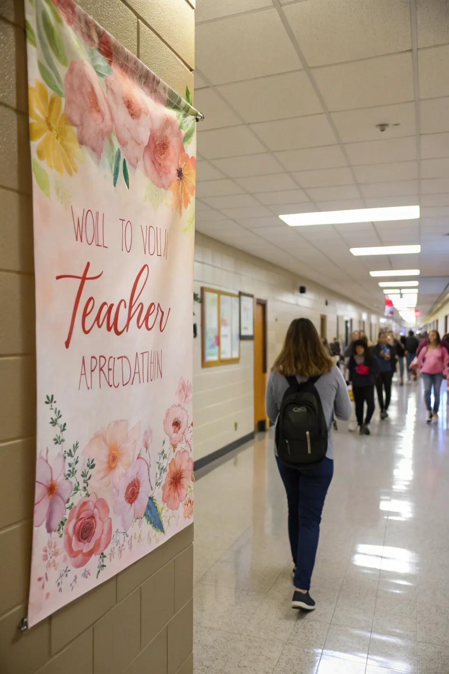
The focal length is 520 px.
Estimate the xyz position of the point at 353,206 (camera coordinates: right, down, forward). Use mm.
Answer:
(1252, -1265, 5086)

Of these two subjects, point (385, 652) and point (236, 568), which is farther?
point (236, 568)

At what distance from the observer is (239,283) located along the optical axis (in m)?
7.39

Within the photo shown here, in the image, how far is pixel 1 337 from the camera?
0.98 m

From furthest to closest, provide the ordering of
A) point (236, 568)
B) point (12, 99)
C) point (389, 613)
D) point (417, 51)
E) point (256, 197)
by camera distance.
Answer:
1. point (256, 197)
2. point (236, 568)
3. point (389, 613)
4. point (417, 51)
5. point (12, 99)

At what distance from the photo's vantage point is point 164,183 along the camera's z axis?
1517 millimetres

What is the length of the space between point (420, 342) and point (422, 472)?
4.06 meters

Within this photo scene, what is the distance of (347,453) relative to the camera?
21.0ft

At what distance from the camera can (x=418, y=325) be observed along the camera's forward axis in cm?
4666

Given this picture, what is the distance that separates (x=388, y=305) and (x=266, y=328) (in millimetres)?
11391

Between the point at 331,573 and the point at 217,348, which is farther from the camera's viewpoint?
the point at 217,348

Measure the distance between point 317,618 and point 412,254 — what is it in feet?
21.1

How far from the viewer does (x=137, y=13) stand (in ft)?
4.79

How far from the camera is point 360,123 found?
312 cm

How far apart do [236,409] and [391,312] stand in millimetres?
17390

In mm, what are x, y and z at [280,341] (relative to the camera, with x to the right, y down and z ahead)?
(1020, 76, 9539)

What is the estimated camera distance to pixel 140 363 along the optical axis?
55.2 inches

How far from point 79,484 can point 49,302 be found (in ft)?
1.36

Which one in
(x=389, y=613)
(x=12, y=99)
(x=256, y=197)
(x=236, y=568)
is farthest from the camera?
(x=256, y=197)

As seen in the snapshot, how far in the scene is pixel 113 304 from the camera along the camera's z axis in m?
1.28

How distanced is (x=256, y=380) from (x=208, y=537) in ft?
14.9

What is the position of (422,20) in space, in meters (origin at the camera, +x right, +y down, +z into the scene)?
(0.80, -1.27, 2.10)

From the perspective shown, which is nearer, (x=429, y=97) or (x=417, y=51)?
(x=417, y=51)
